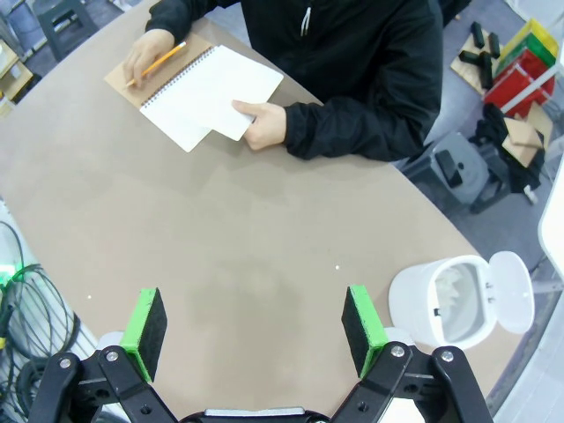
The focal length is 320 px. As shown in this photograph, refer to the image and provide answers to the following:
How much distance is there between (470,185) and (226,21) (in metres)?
1.612

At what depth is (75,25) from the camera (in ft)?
5.032

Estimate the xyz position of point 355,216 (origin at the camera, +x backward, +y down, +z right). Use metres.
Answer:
(-0.546, -0.005, 0.126)

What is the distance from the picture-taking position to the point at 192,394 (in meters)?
0.456

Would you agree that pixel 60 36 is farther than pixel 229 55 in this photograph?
Yes

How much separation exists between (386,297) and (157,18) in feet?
2.237

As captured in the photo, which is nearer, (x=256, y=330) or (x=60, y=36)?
(x=256, y=330)

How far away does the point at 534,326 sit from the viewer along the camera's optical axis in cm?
145.1

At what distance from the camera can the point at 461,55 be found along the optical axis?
1777 mm

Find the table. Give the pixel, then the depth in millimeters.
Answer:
(221,229), 519 millimeters

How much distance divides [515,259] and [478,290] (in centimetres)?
12.5

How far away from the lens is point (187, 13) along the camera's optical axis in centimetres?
54.4

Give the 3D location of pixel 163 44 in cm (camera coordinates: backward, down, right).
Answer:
(-51.8, -33.3, -22.7)

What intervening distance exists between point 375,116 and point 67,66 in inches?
26.93

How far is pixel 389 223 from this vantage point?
54.9 centimetres

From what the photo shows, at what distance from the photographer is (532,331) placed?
1448 mm

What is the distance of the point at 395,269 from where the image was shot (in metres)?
0.532

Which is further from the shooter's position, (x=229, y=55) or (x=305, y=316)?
(x=229, y=55)
